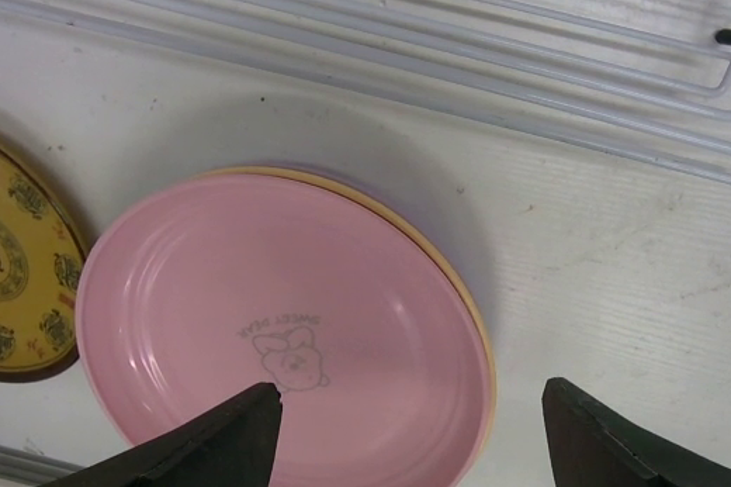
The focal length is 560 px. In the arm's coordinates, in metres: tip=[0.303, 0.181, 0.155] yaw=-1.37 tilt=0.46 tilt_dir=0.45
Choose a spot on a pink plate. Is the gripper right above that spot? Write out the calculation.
Pink plate: at (235, 280)
Where the gripper would land: (444, 276)
Offset right in the picture ≈ -0.097 m
Offset up in the picture ≈ -0.008 m
Picture right, in the arm's axes = (cos(yaw), sin(yaw)) = (cos(-1.37), sin(-1.37)) = (0.199, -0.980)
Picture up, in the arm's axes = (-sin(yaw), cos(yaw)) = (0.980, 0.199)
Move = offset right × picture right + offset up × picture up = -0.097 × (0.199, -0.980) + (-0.008) × (0.980, 0.199) = (-0.027, 0.093) m
New position = tip + move = (0.303, 0.181) + (-0.027, 0.093) = (0.276, 0.274) m
Distance to move = √((-0.027)² + 0.093²) = 0.097 m
Lined up (within 0.02 m)? 0.097 ≥ 0.02, so no
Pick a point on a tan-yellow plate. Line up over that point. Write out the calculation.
Tan-yellow plate: at (31, 252)
Where the gripper would land: (444, 276)
Offset right in the picture ≈ -0.224 m
Offset up in the picture ≈ -0.006 m (as if seen from straight overhead; perspective puts the point's pixel above the landing spot)
Picture right, in the arm's axes = (cos(yaw), sin(yaw)) = (cos(-1.37), sin(-1.37)) = (0.199, -0.980)
Picture up, in the arm's axes = (-sin(yaw), cos(yaw)) = (0.980, 0.199)
Move = offset right × picture right + offset up × picture up = -0.224 × (0.199, -0.980) + (-0.006) × (0.980, 0.199) = (-0.050, 0.218) m
New position = tip + move = (0.303, 0.181) + (-0.050, 0.218) = (0.253, 0.399) m
Distance to move = √((-0.050)² + 0.218²) = 0.224 m
Already lined up (within 0.02 m)? 0.224 ≥ 0.02, so no
